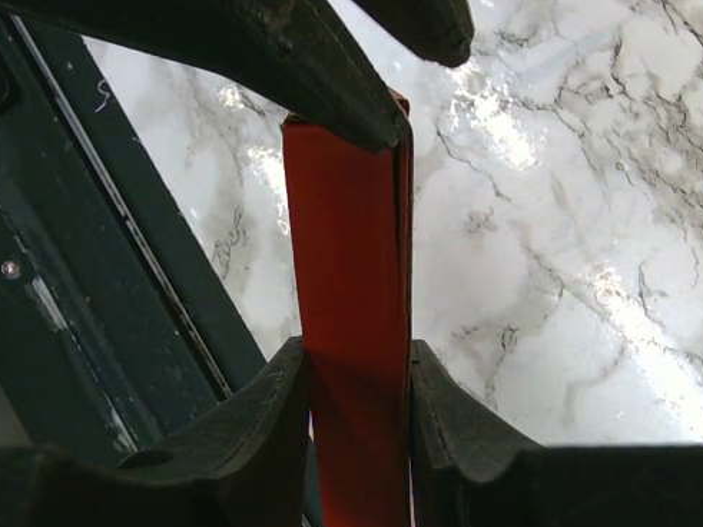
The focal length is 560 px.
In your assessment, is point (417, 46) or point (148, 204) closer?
point (417, 46)

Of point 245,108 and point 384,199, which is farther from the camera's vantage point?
point 245,108

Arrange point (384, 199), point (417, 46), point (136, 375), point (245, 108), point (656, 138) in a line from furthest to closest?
point (136, 375) > point (245, 108) > point (656, 138) > point (384, 199) > point (417, 46)

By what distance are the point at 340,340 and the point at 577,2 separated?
0.775 feet

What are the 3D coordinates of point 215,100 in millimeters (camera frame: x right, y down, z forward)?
(-76, -91, 323)

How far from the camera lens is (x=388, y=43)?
0.978ft

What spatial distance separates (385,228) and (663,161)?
21.1cm

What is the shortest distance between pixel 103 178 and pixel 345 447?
0.887 ft

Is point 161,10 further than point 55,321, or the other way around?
point 55,321

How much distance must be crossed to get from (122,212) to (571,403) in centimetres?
27.6

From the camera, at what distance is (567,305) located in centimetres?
27.9

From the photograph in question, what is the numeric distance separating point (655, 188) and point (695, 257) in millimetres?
39

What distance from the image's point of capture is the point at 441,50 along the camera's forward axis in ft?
0.298

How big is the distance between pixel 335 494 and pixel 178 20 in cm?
11.5

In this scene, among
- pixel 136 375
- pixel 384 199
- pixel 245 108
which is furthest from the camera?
pixel 136 375

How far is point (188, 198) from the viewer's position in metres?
0.329

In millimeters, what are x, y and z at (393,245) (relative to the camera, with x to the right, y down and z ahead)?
(9, -4, 120)

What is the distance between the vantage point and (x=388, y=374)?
13.0 centimetres

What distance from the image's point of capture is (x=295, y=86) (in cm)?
7.9

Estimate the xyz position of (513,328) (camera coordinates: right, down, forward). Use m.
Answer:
(0.084, 0.034, 0.286)

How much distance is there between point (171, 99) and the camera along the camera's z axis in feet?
1.082

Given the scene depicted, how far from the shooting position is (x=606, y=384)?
27.5 centimetres

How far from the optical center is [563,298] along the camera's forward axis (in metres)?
0.280
